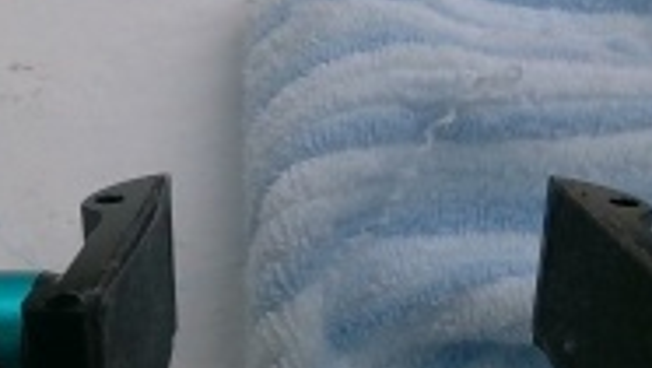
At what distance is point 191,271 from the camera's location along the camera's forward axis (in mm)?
131

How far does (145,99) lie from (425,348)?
0.080m

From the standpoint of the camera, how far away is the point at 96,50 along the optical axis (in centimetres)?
16.5

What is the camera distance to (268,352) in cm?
10.9

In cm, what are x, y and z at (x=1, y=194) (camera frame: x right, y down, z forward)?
(-6.1, 0.2, 13.8)

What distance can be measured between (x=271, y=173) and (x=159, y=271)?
4.8cm

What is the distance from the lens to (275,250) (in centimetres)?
12.3

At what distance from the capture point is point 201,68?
0.169 meters

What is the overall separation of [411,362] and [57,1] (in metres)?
0.115

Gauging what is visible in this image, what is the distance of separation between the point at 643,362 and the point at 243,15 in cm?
13.0

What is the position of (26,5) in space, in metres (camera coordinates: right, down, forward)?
(-0.068, -0.041, 0.169)

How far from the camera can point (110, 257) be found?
7.6cm

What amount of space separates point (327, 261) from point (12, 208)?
0.194ft

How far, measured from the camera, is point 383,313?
123 millimetres

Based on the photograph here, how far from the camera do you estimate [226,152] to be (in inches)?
6.11

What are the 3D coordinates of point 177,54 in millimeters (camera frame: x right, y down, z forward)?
(-34, -29, 170)

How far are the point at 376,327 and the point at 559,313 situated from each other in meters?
0.032

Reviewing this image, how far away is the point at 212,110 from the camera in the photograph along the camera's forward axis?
0.532 ft
